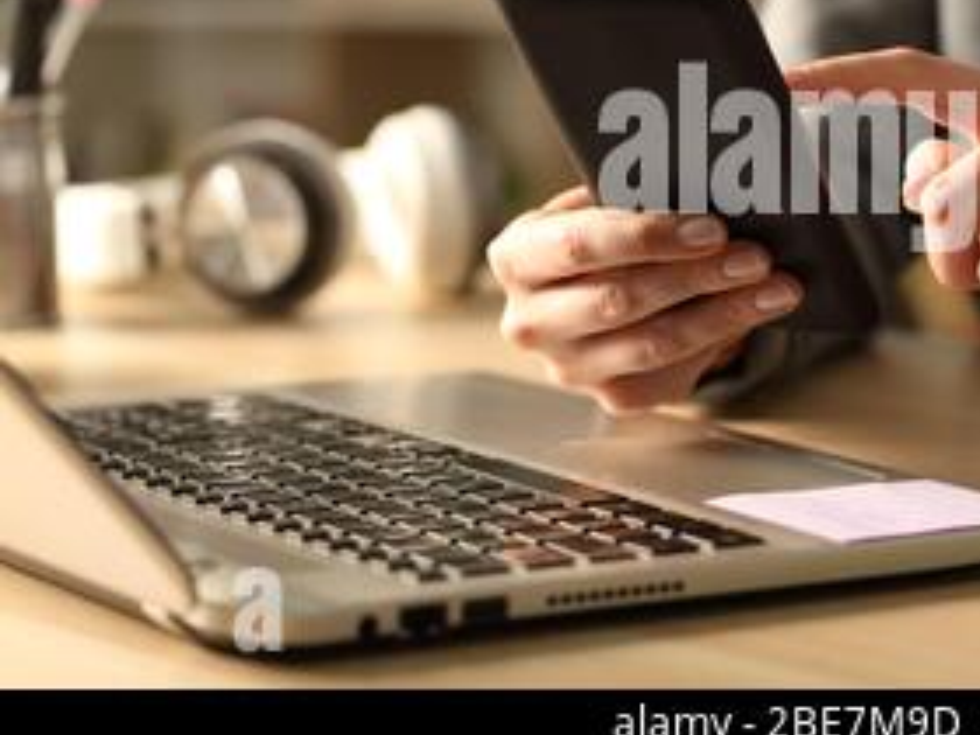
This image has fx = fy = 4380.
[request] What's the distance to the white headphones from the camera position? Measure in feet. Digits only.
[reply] 6.2
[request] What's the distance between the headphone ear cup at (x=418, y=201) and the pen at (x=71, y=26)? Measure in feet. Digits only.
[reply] 0.6
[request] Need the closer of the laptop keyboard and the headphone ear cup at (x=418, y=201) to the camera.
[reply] laptop keyboard
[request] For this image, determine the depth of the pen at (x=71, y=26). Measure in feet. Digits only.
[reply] 6.1
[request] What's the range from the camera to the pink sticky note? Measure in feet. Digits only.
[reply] 4.5
